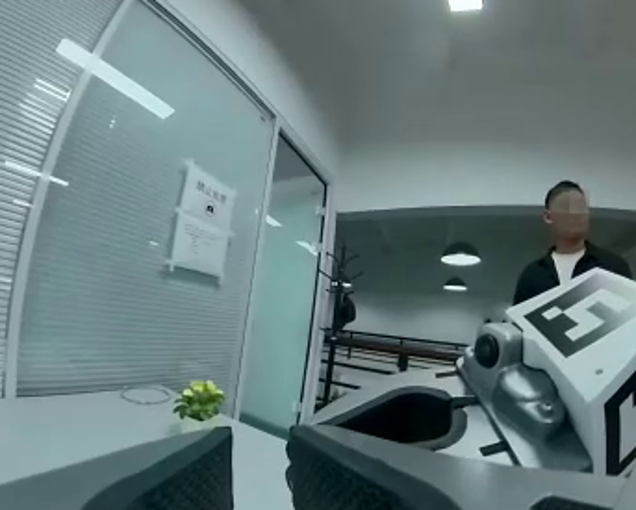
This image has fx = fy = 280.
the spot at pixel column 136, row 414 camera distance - 59.2cm.
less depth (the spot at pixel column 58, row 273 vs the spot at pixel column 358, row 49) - The spot at pixel column 58, row 273.
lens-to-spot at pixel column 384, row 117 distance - 268.8cm.
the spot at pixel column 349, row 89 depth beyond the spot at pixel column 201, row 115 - 179.7cm.
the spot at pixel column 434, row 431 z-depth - 14.6cm.
